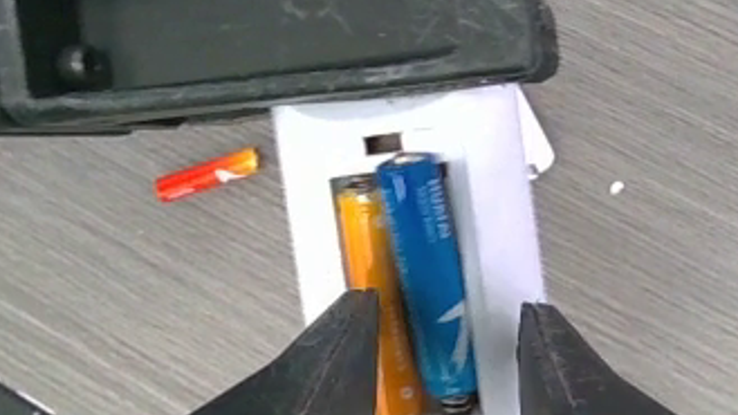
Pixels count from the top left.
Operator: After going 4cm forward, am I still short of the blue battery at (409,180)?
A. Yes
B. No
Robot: B
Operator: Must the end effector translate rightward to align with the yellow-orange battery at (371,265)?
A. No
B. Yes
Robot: A
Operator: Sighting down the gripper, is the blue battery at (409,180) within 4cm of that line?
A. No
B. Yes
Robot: B
